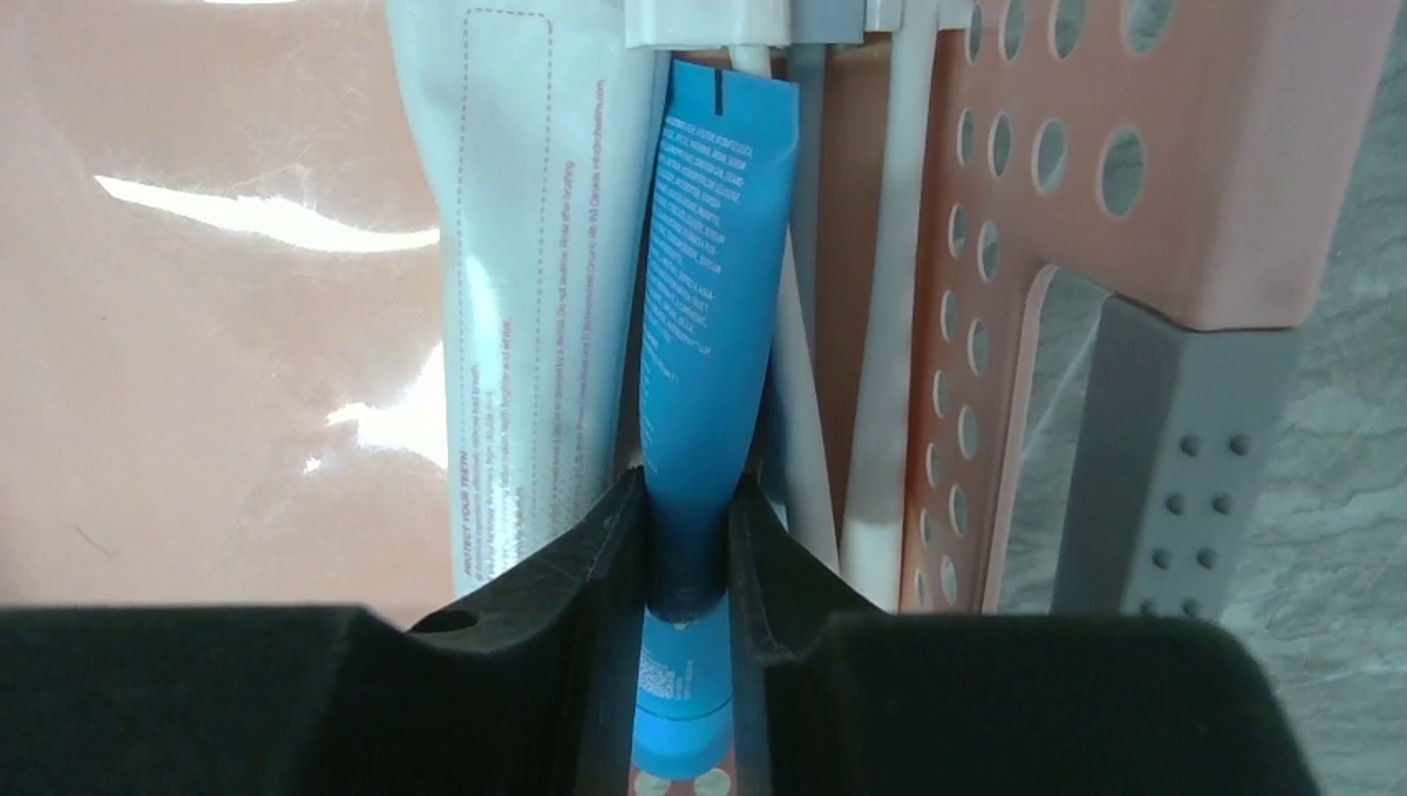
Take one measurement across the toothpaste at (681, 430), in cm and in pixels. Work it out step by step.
Actual span ~ 2.0 cm
Opposite edges: (641, 427), (754, 436)
Span in pixels = sqrt((754 - 641)**2 + (436 - 427)**2) = 113 px
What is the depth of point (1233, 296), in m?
0.060
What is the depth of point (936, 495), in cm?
13.4
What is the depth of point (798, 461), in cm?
13.0
